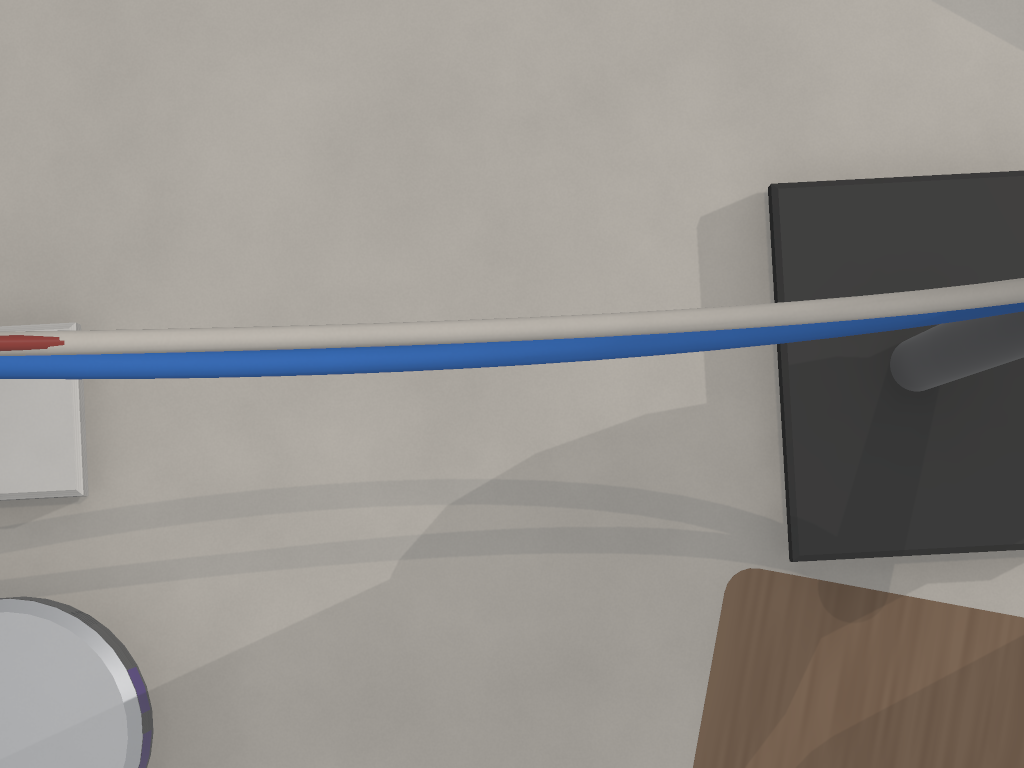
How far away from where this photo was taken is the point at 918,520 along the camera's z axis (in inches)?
34.55

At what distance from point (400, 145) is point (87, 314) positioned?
0.116 m

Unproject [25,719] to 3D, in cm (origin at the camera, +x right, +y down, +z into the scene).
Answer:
(-15.1, 10.4, 85.3)

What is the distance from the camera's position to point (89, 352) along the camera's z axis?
0.603 meters

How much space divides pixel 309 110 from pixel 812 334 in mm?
279

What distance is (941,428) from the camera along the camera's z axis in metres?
0.879

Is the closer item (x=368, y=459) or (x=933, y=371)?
(x=933, y=371)

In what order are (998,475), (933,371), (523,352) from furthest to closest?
(998,475) → (933,371) → (523,352)

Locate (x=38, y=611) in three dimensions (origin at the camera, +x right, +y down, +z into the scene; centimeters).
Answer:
(-14.8, 7.1, 85.7)

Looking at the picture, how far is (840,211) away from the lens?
2.896ft

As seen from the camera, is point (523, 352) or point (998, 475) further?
point (998, 475)

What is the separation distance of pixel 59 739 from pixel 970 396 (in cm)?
30.7

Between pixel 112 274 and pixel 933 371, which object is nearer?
pixel 933 371

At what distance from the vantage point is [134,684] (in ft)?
2.824

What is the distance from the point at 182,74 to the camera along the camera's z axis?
900 mm

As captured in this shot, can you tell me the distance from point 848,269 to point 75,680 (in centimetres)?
27.7

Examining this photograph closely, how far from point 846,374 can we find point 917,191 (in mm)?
63

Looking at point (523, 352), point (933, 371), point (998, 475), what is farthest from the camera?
point (998, 475)

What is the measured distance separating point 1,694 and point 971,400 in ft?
1.049

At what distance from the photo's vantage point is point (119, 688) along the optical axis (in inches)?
33.63

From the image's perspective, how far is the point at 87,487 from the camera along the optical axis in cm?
88.9

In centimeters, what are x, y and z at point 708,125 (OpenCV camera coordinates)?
(6.4, -8.5, 89.9)

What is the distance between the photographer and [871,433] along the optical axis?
87.9 centimetres
